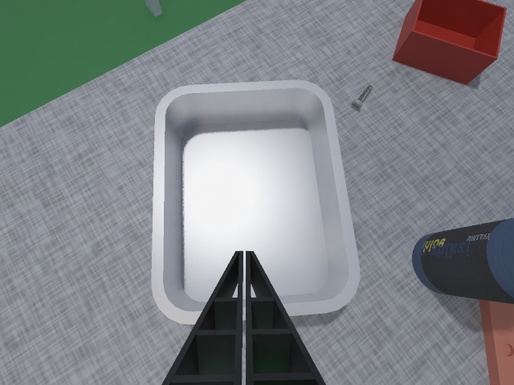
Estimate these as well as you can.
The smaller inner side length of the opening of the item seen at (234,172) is 13.6 cm.
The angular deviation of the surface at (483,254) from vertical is 0 degrees.
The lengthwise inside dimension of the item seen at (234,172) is 17.7 cm.
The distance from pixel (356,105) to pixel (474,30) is 18.3 cm.
